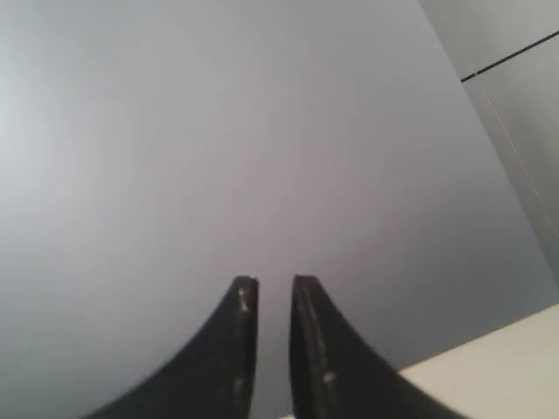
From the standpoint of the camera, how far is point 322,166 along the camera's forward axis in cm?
92.6

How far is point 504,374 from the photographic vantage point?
0.585 metres

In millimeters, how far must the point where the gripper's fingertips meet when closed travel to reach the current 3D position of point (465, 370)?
619

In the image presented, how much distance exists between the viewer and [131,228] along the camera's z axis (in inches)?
35.24

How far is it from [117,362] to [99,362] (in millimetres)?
37

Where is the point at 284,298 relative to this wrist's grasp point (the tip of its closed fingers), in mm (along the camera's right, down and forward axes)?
(14, 200, 808)

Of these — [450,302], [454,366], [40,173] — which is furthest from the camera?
[450,302]

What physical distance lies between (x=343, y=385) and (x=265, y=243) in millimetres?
858

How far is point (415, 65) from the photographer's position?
3.084ft

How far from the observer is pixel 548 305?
96.1 centimetres

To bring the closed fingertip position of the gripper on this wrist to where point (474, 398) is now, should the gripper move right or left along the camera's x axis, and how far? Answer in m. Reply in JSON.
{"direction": "right", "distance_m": 0.254}

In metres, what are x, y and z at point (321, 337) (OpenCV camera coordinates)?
(0.009, 0.029, 0.085)

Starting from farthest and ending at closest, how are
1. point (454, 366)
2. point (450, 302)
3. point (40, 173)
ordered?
point (450, 302) → point (40, 173) → point (454, 366)

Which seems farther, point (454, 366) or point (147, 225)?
point (147, 225)

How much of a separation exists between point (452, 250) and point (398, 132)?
284mm

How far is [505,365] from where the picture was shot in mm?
601

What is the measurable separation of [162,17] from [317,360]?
0.950m

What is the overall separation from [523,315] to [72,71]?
3.587 ft

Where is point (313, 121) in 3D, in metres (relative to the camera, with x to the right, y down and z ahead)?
(0.075, -0.150, 0.926)

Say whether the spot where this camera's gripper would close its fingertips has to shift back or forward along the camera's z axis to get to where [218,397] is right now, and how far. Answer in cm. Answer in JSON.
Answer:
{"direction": "back", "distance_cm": 5.7}

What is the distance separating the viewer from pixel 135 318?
2.918 ft

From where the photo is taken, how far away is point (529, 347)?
2.021 ft

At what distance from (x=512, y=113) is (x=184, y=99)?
718 millimetres

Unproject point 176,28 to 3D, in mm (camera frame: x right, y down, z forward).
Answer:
(-212, -342, 907)

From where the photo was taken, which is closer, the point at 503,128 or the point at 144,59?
the point at 144,59

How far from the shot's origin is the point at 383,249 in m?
0.935
